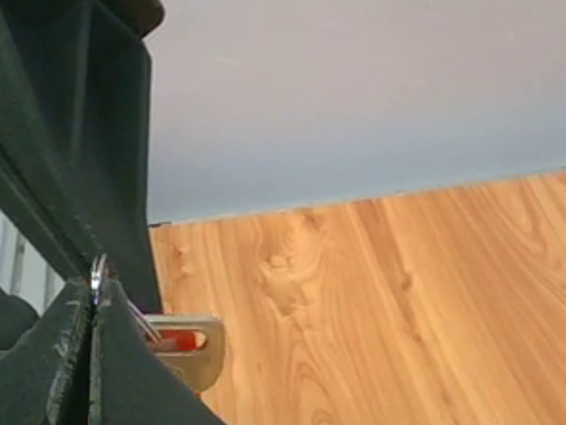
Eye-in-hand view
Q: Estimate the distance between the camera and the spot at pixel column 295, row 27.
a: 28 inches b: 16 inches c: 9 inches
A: a
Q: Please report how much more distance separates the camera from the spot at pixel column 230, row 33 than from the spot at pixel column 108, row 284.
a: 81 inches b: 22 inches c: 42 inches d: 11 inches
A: b
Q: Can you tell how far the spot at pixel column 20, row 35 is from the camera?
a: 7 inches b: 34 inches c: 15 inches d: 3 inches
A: a
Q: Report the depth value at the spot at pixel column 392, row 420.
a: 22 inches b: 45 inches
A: a
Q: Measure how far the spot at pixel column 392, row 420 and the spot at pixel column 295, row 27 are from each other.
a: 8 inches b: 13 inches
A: b
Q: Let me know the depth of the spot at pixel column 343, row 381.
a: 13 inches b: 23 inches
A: b
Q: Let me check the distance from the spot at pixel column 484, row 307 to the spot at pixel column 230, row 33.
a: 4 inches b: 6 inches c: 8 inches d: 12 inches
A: d
